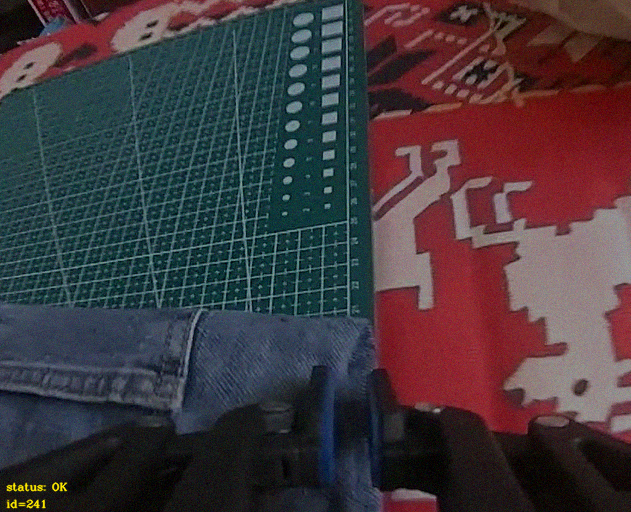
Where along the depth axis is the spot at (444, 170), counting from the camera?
0.236 m.
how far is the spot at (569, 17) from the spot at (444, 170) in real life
0.117 m.
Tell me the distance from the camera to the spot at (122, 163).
0.303 m.
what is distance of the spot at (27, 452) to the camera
0.178 m.
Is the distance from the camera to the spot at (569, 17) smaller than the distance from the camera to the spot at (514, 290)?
No.
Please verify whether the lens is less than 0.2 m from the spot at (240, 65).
No.
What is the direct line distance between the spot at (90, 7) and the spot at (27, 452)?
1.692 m.
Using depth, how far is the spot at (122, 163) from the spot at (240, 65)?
0.091 m.
